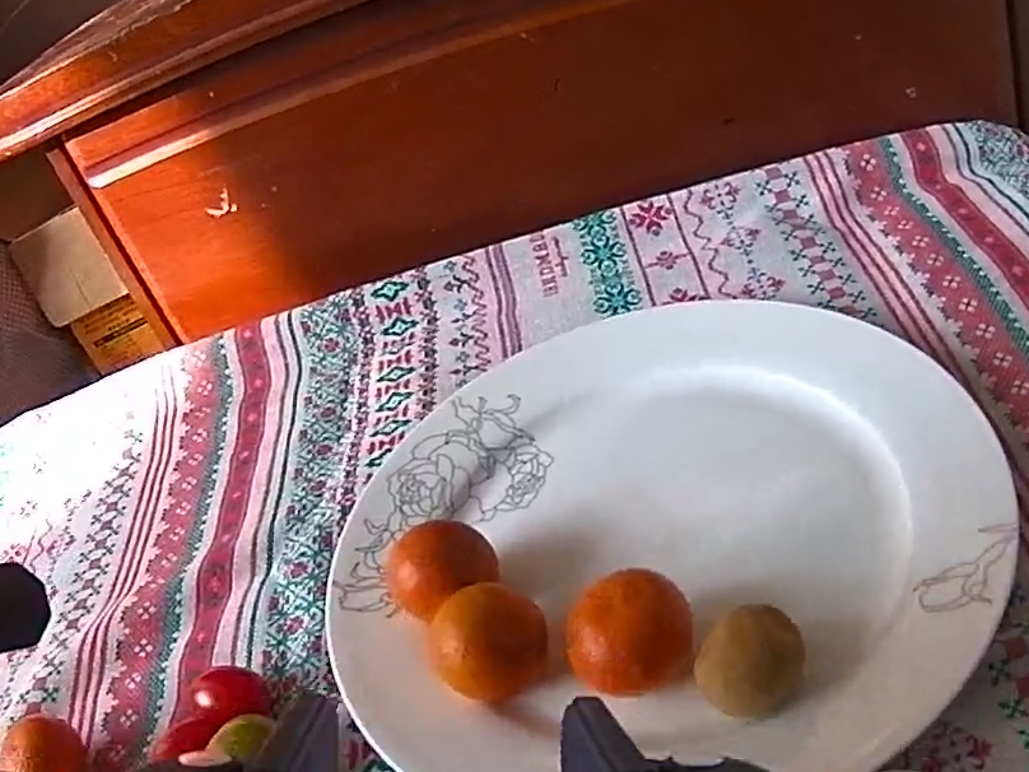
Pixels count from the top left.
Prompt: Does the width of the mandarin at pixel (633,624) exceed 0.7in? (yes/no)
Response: Yes.

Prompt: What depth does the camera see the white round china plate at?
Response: 10.9in.

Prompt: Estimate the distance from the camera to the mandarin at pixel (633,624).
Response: 8.9in.

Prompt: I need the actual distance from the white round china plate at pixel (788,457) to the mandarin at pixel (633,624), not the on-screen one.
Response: 3.5in.

